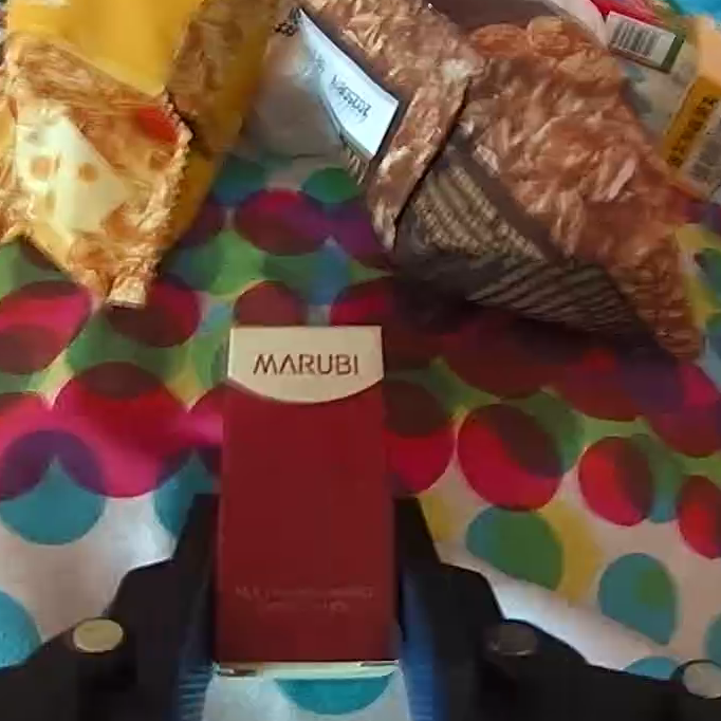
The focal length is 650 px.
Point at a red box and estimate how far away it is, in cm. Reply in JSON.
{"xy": [304, 561], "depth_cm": 9.7}
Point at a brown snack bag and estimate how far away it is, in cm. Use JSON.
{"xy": [516, 184], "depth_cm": 10.5}
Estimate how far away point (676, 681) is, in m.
0.064
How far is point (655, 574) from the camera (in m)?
0.133
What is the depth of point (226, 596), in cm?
9.4
